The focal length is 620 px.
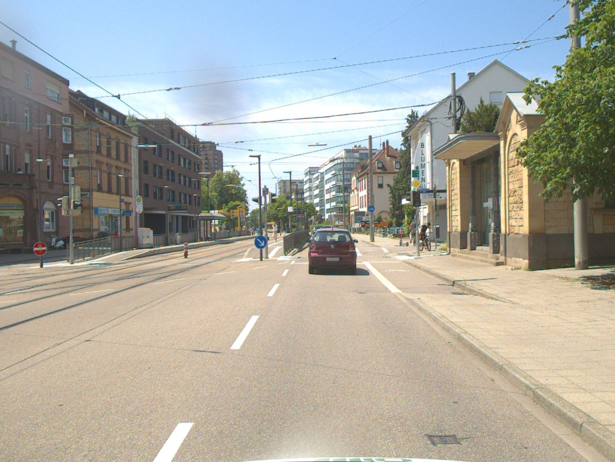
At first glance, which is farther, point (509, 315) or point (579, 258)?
point (579, 258)

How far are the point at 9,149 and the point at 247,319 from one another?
42817mm

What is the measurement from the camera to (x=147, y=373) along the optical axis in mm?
6388

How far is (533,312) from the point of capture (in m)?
10.2

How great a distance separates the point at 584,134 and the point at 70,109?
193ft

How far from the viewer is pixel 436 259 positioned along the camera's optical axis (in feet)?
81.5

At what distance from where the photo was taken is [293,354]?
7.32 metres

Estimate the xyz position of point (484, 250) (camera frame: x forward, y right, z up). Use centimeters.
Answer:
(2400, 690, -71)

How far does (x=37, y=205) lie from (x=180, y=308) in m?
43.5

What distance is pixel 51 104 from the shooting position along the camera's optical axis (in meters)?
53.4

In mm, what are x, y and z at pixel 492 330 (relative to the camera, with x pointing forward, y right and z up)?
(8403, 2528, -1298)

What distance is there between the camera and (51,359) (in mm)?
7348

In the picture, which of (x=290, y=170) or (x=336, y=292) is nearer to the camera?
(x=336, y=292)

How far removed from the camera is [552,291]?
1290 centimetres

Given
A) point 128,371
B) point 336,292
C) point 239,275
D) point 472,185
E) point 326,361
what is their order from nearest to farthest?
point 128,371
point 326,361
point 336,292
point 239,275
point 472,185

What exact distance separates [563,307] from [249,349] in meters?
5.97

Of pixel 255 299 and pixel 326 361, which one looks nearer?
pixel 326 361

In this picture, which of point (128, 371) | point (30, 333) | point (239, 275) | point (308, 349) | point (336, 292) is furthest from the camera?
point (239, 275)

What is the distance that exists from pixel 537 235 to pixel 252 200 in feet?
46.4

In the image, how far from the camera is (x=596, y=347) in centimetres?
718

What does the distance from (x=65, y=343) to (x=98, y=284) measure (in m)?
9.81

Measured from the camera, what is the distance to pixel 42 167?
51.4 metres

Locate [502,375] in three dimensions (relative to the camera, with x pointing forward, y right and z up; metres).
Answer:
(6.38, 2.02, -1.43)
